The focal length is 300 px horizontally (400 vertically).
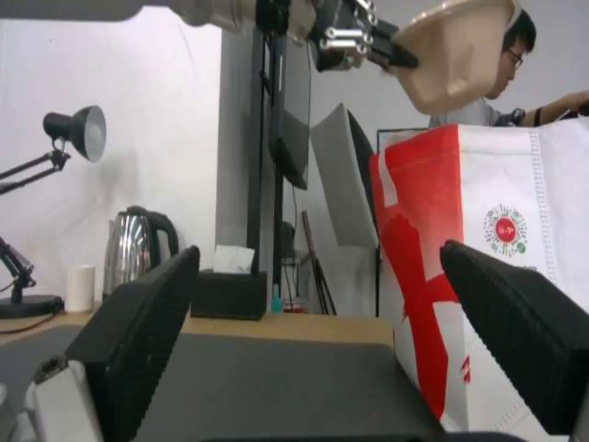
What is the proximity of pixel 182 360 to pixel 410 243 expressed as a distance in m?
0.439

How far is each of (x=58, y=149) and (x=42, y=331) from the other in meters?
0.383

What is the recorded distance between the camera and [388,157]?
1.367ft

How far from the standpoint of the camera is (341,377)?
0.519 metres

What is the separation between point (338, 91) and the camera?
137.46 inches

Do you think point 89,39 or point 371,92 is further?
point 371,92

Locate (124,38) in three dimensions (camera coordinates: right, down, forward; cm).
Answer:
(-60.7, -48.6, 103.6)

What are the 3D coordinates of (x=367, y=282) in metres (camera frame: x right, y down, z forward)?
(0.823, 0.516, 3.512)

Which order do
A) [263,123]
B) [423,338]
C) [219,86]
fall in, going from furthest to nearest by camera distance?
[263,123], [219,86], [423,338]

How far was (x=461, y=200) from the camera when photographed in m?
0.353

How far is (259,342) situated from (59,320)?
1.767ft

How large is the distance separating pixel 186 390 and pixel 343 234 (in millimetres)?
1871

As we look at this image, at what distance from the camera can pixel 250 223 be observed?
110.7 cm

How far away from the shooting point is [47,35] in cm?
107.1

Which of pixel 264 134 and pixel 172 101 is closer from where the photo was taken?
pixel 172 101

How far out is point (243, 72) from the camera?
47.73 inches

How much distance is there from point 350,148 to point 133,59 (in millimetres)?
1171

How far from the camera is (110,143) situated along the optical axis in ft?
3.375

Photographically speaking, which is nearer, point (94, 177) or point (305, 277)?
point (94, 177)

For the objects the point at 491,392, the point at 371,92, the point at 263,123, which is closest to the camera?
the point at 491,392

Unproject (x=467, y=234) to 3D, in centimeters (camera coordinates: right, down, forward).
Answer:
(19.7, 0.9, 34.6)

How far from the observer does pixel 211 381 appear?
1.602ft

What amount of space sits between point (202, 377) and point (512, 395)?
434 mm
